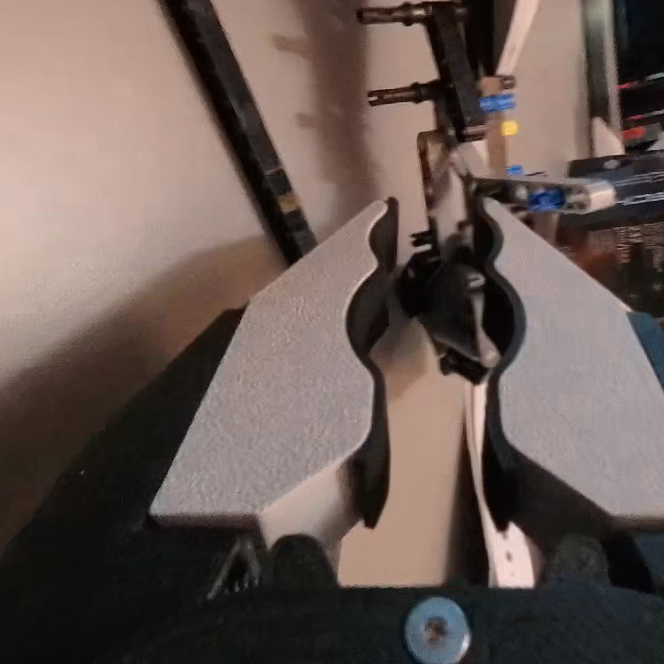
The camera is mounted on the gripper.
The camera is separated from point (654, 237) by 33 cm.
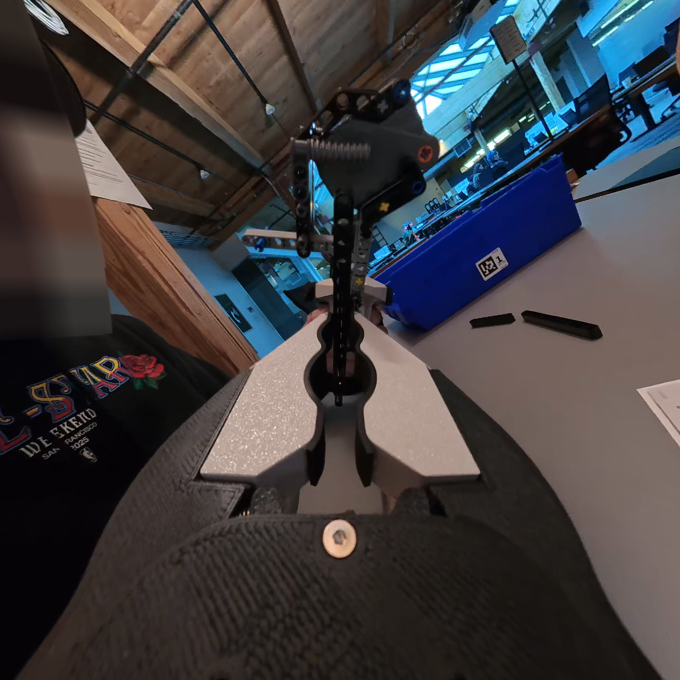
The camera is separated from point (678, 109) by 397 cm.
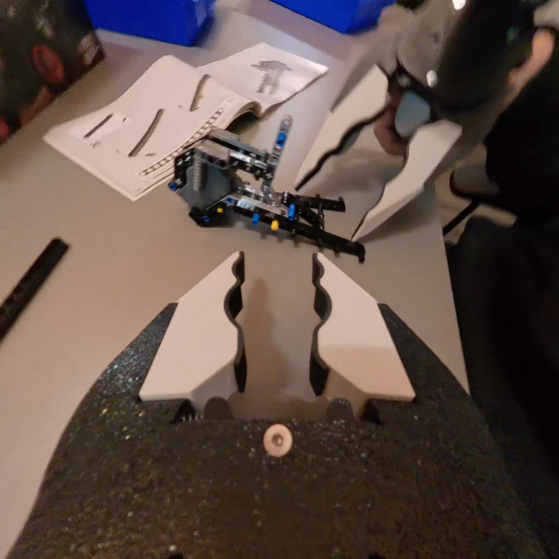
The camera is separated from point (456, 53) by 15 cm.
